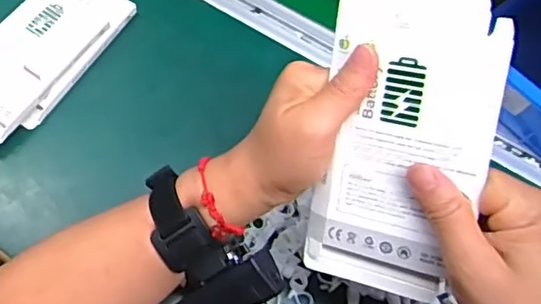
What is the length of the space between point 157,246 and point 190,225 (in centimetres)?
2.6

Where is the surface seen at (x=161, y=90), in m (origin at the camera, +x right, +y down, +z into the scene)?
(-0.100, -0.056, 0.505)

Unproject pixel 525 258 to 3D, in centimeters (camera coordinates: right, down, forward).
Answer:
(11.8, 4.8, 30.1)

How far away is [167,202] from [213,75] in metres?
0.182

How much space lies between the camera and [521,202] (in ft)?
1.014

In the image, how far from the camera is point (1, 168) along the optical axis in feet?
1.483

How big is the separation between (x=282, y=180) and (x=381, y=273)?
0.079 m

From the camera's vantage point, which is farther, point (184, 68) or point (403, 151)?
point (184, 68)

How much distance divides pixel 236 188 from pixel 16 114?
217 mm

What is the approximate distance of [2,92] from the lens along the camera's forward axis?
0.445 m

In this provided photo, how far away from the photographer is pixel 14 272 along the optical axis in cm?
36.1

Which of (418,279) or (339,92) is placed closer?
(339,92)

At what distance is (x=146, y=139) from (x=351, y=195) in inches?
8.34

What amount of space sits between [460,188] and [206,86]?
0.250 m

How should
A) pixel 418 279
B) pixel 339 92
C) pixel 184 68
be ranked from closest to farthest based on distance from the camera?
pixel 339 92 < pixel 418 279 < pixel 184 68

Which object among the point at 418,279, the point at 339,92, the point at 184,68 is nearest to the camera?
the point at 339,92

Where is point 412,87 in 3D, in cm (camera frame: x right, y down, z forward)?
(7.4, -3.6, 32.0)

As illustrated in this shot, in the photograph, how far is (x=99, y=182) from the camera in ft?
1.539

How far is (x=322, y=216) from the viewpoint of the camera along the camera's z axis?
1.156ft

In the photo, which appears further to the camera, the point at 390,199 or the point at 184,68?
the point at 184,68

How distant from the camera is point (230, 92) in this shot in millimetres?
503

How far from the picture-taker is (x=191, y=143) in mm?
485

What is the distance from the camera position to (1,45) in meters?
0.458
